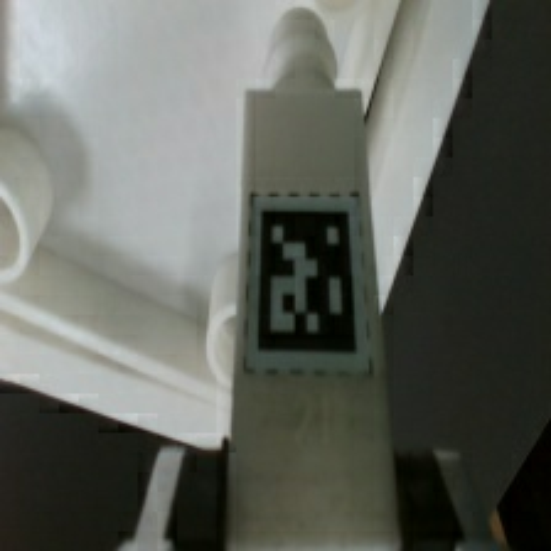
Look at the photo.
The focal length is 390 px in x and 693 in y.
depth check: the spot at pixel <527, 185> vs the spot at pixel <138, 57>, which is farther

spot at pixel <527, 185>

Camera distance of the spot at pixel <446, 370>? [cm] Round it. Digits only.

24

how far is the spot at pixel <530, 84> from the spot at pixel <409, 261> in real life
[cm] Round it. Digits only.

7

